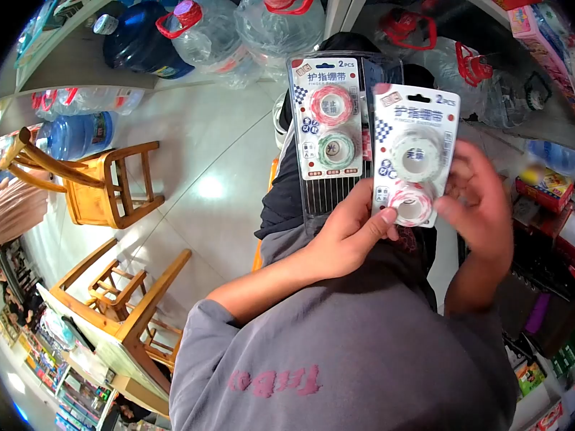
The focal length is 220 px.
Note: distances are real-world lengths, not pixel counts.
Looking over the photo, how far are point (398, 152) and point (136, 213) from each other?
3.012 ft

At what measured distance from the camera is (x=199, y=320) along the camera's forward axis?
0.282 meters

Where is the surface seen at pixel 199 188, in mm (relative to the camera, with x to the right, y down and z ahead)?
(-413, -130, 972)

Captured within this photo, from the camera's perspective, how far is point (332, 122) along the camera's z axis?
244mm

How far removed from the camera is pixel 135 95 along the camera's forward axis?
69.6cm

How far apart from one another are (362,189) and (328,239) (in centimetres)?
6.8

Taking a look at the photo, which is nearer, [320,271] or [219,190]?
[320,271]

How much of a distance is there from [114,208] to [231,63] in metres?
0.655

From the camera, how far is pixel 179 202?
1010 mm

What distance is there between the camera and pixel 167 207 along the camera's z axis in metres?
1.021

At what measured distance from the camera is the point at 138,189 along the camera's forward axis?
3.152 ft

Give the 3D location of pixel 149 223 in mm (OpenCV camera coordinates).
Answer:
(-774, 39, 1061)

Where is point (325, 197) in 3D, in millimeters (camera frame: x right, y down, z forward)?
(64, -31, 373)

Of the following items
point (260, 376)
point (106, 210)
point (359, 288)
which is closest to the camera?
point (260, 376)

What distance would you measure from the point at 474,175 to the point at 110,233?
1689 millimetres

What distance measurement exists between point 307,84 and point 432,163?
0.177 m

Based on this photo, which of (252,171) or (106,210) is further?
(252,171)

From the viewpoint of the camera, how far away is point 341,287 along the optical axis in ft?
0.934

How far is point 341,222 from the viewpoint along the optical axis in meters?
0.231

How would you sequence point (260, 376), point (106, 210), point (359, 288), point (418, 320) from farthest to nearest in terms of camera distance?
point (106, 210), point (359, 288), point (418, 320), point (260, 376)

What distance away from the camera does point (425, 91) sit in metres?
0.152

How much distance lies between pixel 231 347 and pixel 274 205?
0.261 m

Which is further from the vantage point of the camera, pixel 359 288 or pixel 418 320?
pixel 359 288
